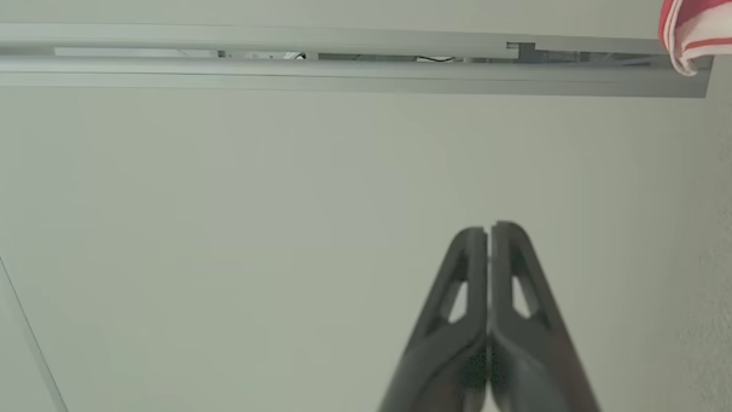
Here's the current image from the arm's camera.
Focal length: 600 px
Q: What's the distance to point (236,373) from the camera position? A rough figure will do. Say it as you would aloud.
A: Nine hundred eighty-seven millimetres.
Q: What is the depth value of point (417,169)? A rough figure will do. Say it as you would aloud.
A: Seven hundred eighty-eight millimetres.
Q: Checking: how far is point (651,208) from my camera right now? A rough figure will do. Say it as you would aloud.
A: Seven hundred twenty-eight millimetres.
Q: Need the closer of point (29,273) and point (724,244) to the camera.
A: Point (724,244).
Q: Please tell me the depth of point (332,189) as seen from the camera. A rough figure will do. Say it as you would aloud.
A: Eight hundred twenty-six millimetres.
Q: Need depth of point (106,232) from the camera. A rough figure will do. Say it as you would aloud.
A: Nine hundred six millimetres.
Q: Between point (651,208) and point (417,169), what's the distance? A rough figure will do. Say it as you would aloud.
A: Three hundred fourteen millimetres.
